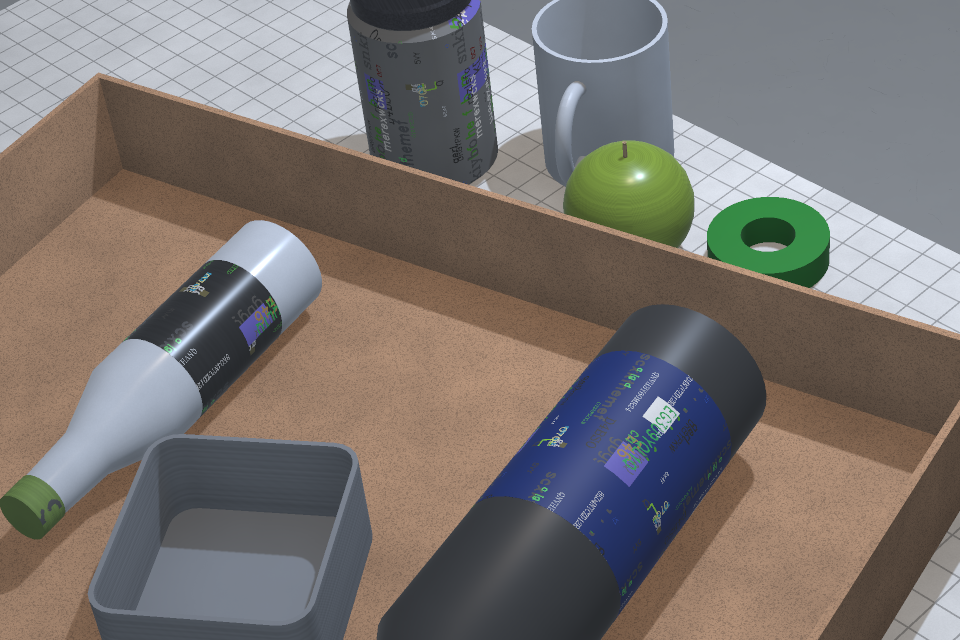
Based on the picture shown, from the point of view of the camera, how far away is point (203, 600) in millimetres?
1109

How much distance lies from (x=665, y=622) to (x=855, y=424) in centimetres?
17.1

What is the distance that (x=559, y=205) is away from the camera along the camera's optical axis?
133.7 centimetres

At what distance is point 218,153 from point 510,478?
392mm

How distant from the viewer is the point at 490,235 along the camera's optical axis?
1.248 meters

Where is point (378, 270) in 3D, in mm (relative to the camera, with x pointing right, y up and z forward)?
(-61, 30, 1302)

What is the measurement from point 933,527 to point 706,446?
0.120 m

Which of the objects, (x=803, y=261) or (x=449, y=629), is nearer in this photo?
(x=449, y=629)

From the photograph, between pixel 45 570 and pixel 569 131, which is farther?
pixel 569 131

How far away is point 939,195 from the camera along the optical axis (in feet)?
8.669

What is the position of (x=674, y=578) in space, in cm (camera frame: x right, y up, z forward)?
(9.8, -13.1, 109.2)

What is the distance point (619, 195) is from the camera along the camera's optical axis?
4.055 ft

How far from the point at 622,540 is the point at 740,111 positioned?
6.064 ft

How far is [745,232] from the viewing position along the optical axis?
1278 mm

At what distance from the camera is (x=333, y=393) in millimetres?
1223

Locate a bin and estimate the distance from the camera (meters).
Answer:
(235, 542), 1.138 meters

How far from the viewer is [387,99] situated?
51.57 inches

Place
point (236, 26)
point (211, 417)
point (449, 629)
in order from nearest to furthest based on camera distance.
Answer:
1. point (449, 629)
2. point (211, 417)
3. point (236, 26)
